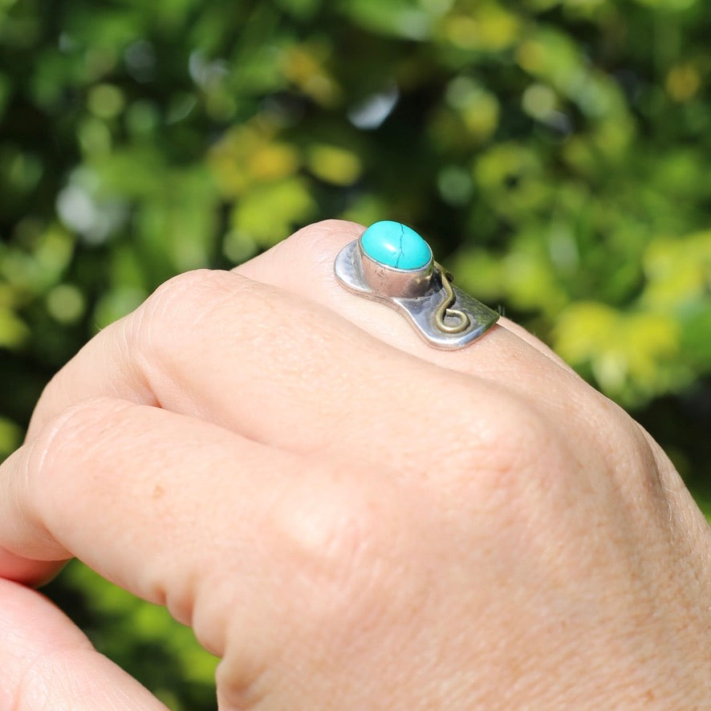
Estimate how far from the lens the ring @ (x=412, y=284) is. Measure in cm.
about 16.1 centimetres
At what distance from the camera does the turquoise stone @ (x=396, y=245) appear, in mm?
about 161 millimetres
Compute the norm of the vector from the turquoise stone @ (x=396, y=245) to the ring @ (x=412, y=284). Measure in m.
about 0.005 metres
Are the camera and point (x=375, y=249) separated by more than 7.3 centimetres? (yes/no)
yes
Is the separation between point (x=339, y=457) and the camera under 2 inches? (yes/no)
no
